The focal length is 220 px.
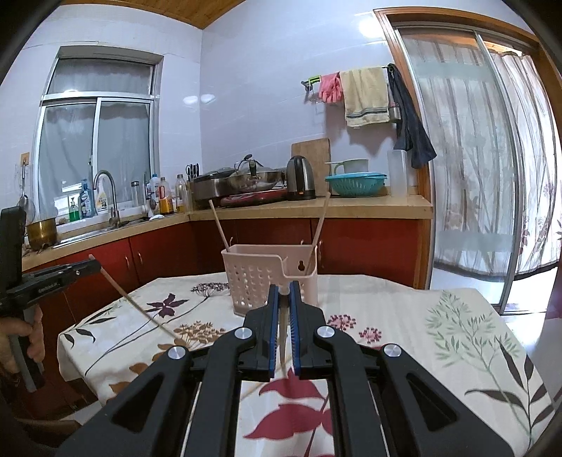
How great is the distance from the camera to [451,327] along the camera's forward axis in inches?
11.07

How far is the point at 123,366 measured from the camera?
25.7 centimetres

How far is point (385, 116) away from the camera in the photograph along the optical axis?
90.1 cm

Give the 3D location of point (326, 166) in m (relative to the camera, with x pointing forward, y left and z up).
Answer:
(1.164, -0.249, 0.402)

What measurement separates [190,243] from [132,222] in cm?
43.5

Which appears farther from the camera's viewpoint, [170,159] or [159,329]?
[170,159]

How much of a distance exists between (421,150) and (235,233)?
0.982 metres

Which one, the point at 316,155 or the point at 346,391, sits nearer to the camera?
the point at 346,391

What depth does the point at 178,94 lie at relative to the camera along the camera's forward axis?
4.801ft

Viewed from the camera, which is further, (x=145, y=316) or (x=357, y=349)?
(x=145, y=316)

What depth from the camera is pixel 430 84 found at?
0.871 metres

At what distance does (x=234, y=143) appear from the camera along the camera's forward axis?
154.9cm

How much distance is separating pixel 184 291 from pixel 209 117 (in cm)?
167.2

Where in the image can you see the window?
(98, 154)

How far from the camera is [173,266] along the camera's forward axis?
103.4cm

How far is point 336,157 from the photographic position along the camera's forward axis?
1175 millimetres

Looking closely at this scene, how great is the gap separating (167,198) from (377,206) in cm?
133.9

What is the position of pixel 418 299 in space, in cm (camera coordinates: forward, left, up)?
(40.3, -30.5, -14.0)
